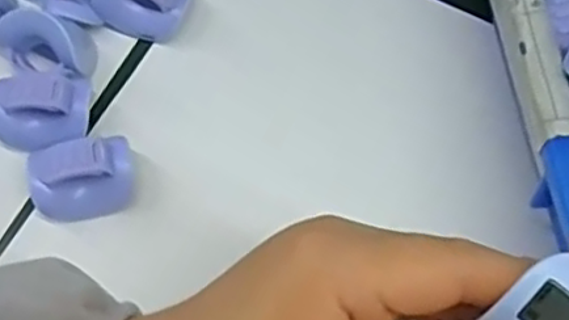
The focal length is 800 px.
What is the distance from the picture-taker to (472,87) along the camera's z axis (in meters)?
0.42

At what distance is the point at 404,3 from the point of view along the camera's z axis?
16.06 inches

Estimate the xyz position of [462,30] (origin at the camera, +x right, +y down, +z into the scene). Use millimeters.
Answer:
(90, -66, 413)

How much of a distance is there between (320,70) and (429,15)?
61 millimetres

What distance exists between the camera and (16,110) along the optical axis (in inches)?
12.63

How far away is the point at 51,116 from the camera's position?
0.32 m

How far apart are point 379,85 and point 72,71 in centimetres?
16.0

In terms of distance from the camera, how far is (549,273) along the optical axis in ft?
0.65

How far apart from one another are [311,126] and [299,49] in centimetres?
4.1

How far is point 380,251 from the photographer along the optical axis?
0.22 metres

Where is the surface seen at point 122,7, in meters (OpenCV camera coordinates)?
(-0.070, -0.066, 0.345)

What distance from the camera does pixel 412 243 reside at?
0.22m

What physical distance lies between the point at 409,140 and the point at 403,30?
57 mm

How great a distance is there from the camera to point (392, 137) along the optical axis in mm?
421

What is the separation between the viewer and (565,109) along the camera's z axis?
0.27 m

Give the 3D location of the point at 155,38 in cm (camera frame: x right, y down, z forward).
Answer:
(-5.8, -5.4, 35.4)

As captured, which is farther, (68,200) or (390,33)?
(390,33)

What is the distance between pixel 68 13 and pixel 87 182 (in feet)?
0.28

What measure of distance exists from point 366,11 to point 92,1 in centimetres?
13.8
